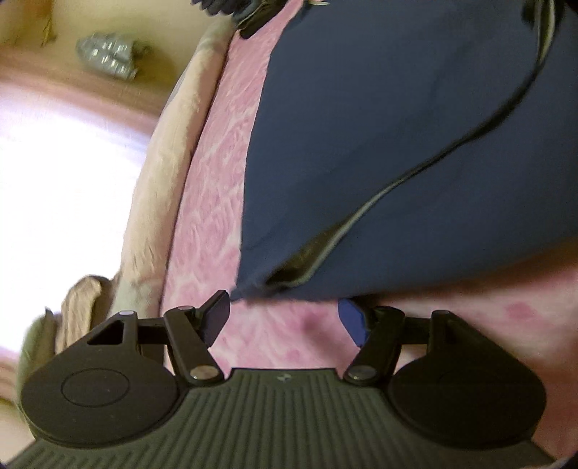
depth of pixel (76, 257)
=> 124.4 centimeters
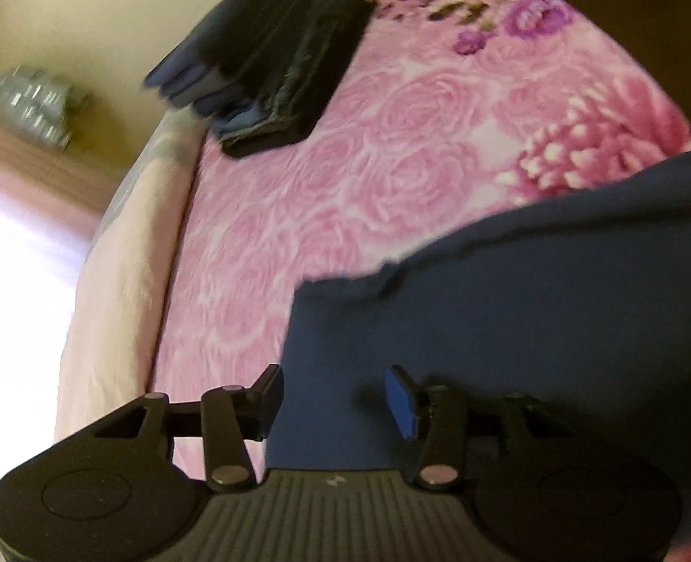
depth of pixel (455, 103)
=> 29.3 centimeters
